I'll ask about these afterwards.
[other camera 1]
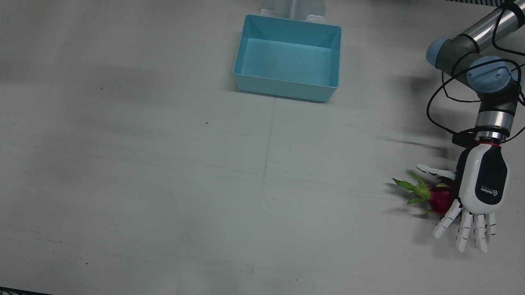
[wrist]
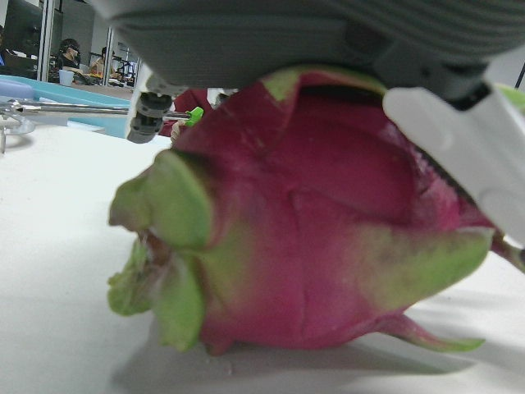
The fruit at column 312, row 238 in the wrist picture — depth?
About 99 mm
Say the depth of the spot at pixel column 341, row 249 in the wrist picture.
About 101 mm
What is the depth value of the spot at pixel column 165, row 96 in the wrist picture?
About 172 mm
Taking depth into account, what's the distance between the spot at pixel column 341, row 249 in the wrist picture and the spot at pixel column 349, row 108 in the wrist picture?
About 37 mm
